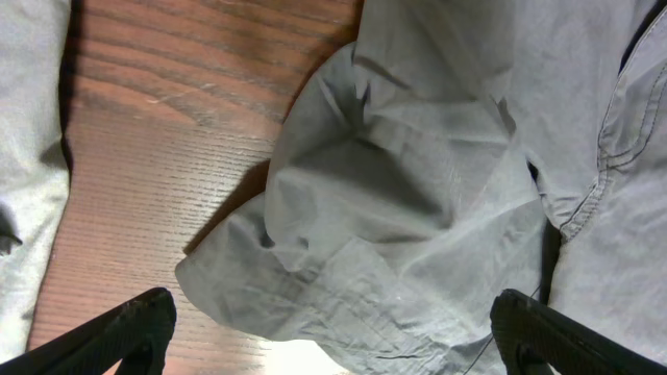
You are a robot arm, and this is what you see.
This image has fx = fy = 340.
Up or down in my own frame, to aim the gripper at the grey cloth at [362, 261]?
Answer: down
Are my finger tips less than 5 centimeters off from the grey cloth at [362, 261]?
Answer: no
